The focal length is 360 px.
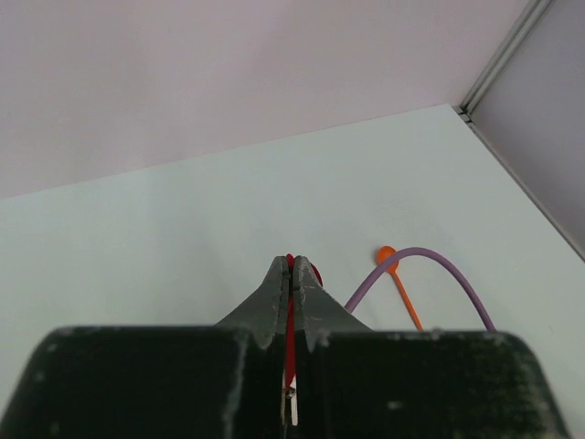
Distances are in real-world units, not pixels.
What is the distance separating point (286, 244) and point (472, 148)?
1.646 ft

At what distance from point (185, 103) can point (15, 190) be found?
1.019ft

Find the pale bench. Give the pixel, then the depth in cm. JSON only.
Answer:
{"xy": [183, 238], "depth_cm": 59.1}

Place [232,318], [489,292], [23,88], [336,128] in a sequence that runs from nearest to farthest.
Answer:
[232,318], [23,88], [489,292], [336,128]

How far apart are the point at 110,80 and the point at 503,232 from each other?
2.381 ft

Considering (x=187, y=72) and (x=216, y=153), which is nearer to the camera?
(x=187, y=72)

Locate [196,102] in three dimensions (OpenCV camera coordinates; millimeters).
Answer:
(-162, -194, 578)

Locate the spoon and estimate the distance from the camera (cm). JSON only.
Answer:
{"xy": [400, 288], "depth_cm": 59.4}

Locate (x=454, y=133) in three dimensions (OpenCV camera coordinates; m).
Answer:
(0.368, -0.205, 0.822)

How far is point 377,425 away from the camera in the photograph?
2.9cm

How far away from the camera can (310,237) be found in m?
0.63

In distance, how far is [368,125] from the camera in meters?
0.79

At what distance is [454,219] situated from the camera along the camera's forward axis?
2.268ft

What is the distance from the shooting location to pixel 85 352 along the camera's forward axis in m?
0.03

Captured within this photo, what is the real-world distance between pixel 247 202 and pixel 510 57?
66.2cm

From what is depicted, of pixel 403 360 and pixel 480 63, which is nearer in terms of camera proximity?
pixel 403 360

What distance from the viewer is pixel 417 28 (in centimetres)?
63.9

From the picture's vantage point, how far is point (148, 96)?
53.4 cm

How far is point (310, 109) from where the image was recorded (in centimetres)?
69.8
